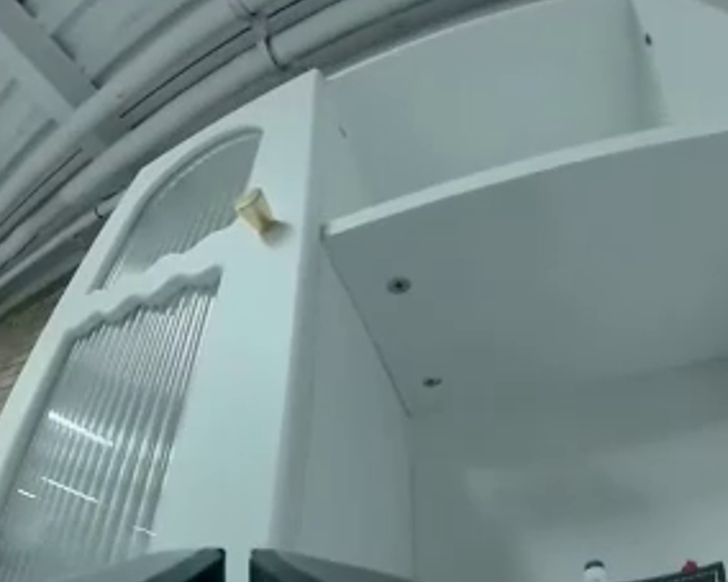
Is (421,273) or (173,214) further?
(173,214)

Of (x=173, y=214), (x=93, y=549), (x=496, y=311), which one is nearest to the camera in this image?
(x=93, y=549)

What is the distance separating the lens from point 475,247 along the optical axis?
25.3 cm

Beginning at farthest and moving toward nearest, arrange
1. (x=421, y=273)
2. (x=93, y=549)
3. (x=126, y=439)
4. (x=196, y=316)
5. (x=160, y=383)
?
(x=421, y=273) > (x=196, y=316) > (x=160, y=383) > (x=126, y=439) > (x=93, y=549)

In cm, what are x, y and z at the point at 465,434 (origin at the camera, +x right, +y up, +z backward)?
(10.5, -13.8, -37.6)

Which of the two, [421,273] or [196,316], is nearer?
[196,316]

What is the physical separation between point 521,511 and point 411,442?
0.124 metres

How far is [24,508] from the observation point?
0.161m

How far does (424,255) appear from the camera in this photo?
0.841ft

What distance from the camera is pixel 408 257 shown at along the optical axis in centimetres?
25.7

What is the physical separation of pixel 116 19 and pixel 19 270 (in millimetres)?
1134

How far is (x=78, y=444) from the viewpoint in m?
0.188

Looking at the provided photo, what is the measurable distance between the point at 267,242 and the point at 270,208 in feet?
0.122

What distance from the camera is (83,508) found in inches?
6.09

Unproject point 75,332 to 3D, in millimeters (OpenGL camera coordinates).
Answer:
(-247, -28, -273)

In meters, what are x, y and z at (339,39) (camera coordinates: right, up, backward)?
(-0.032, 0.653, -0.966)

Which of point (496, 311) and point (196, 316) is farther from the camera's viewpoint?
point (496, 311)

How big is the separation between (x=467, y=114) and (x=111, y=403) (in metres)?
0.512

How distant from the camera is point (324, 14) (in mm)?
907

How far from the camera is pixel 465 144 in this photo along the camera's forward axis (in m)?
0.529

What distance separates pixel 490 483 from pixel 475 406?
0.080 metres

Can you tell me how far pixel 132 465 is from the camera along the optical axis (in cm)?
16.7

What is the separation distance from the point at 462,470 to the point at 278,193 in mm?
295
